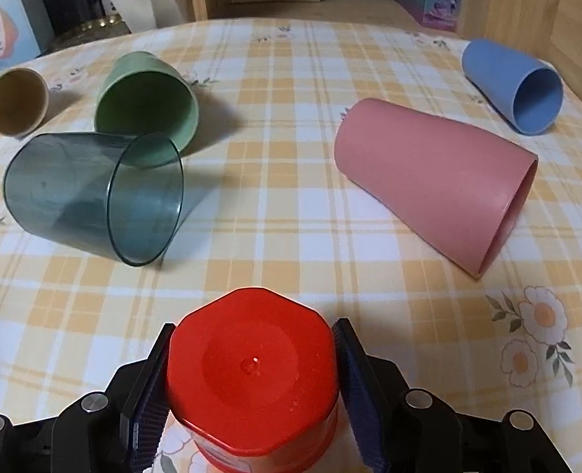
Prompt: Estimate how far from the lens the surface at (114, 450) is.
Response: 6.0 cm

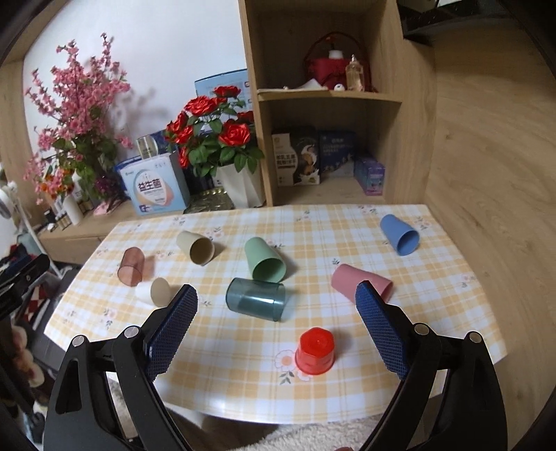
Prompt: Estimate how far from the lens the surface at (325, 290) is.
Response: 41.1 cm

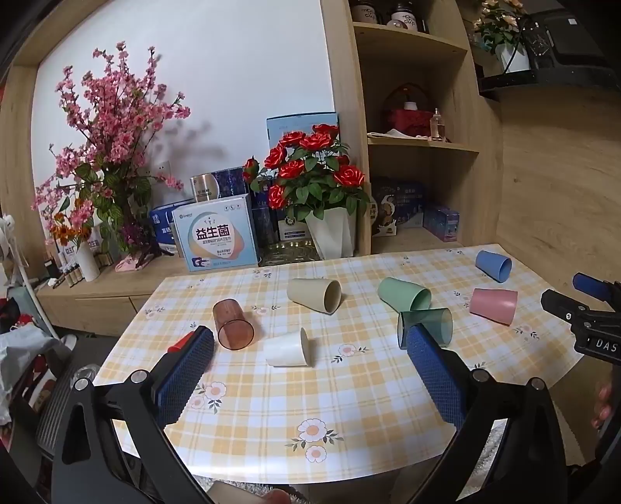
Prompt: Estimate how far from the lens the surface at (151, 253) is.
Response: 96.4 cm

